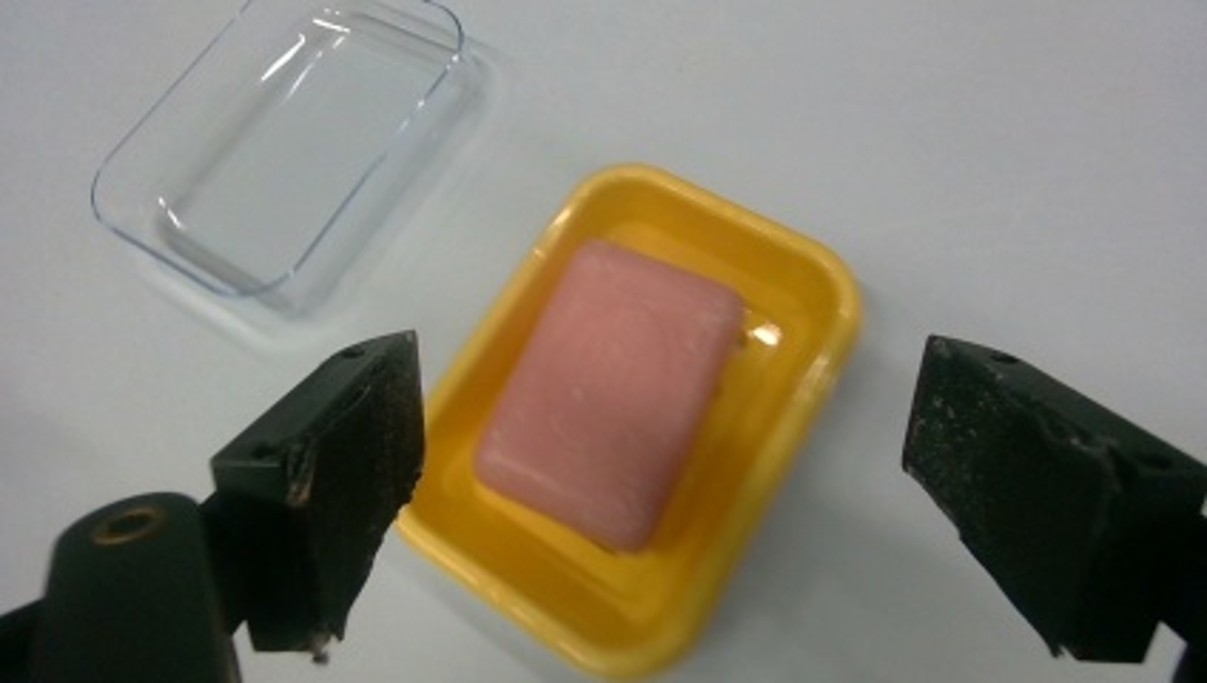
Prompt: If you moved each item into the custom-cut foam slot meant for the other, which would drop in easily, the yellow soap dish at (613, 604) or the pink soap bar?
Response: The pink soap bar.

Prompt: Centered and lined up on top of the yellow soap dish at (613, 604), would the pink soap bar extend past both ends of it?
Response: No.

